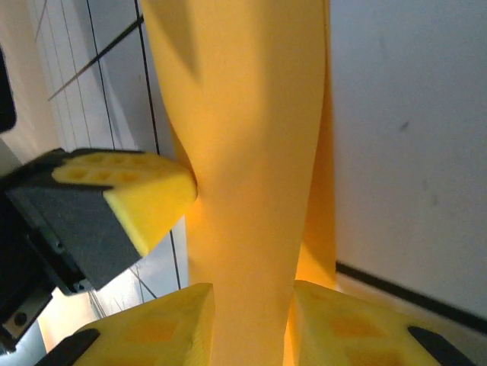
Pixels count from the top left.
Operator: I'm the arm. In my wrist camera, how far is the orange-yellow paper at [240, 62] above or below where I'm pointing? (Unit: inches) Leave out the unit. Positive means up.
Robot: 2.5
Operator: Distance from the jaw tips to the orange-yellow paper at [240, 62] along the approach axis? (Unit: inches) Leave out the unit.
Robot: 1.7
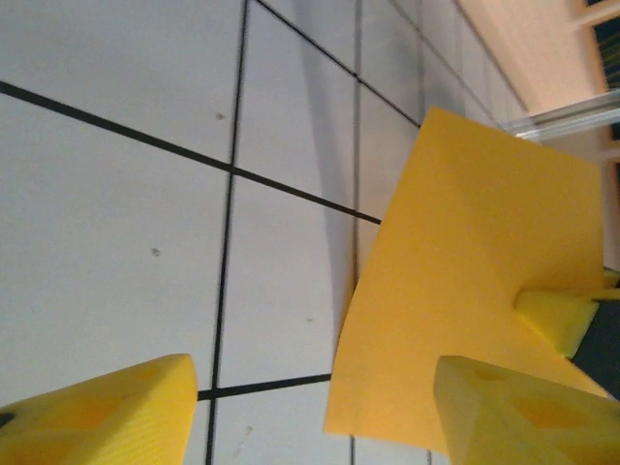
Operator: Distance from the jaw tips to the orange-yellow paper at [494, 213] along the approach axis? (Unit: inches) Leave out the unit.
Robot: 5.5
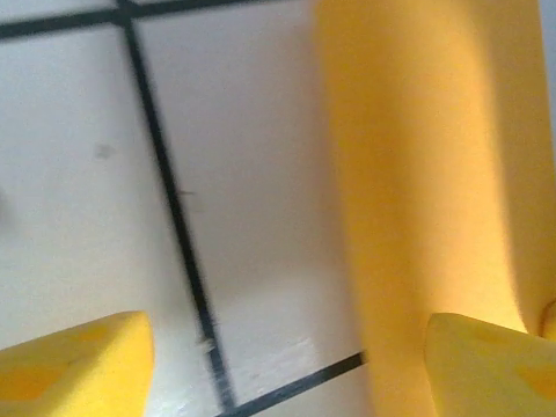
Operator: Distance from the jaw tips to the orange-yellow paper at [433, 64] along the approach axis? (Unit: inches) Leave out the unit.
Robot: 2.3
